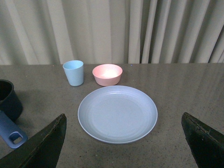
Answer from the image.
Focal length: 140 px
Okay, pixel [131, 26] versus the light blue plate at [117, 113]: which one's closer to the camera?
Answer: light blue plate at [117, 113]
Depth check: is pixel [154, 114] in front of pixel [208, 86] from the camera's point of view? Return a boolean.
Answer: true
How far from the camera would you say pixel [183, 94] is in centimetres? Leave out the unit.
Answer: 49.0
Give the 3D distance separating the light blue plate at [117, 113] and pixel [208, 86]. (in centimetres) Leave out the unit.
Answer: 39.1
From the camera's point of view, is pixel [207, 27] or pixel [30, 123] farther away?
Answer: pixel [207, 27]
